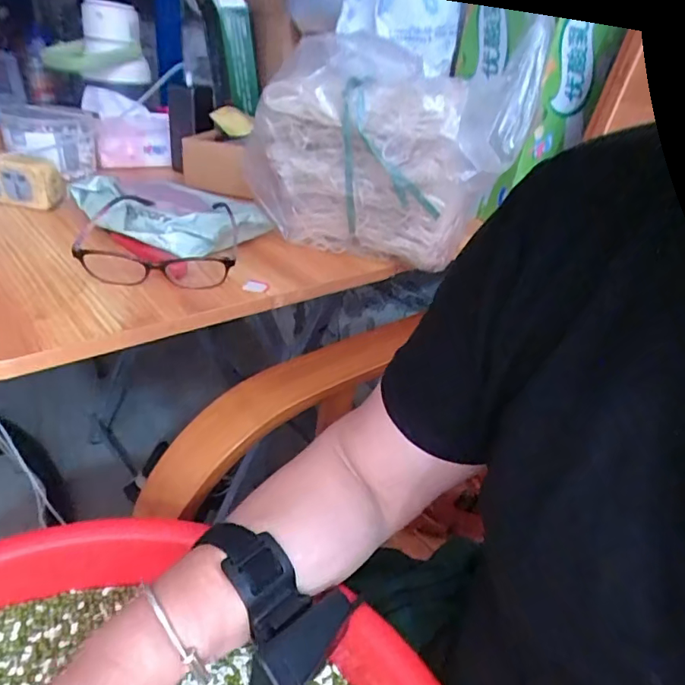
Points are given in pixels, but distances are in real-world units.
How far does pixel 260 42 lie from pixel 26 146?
1.376 feet

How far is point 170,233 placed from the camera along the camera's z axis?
0.54 meters

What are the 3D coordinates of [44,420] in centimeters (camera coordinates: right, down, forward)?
(-64.6, 16.9, 112.7)

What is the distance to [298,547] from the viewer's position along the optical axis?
334 millimetres

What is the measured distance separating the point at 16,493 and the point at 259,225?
0.92 metres

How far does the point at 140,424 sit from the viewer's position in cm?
131.2

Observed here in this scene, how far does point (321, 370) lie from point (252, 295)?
0.429ft

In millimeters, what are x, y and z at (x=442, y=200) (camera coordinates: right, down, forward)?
(106, -150, 552)

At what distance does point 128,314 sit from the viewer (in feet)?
1.44

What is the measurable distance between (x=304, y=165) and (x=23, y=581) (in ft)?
1.51

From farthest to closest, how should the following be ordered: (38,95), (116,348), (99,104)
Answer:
(38,95)
(99,104)
(116,348)

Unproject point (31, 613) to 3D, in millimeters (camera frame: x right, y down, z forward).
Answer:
(-238, 208, 398)

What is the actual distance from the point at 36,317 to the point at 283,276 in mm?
226

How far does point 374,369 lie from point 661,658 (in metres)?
0.43

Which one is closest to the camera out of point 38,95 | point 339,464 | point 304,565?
point 304,565

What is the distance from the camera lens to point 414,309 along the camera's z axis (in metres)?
1.18

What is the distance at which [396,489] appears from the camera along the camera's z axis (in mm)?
370

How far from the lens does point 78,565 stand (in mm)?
408

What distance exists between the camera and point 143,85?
950 mm

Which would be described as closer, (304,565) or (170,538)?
(304,565)

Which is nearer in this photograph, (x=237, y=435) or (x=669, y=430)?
(x=669, y=430)

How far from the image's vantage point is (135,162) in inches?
33.08

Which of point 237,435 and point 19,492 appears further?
point 19,492
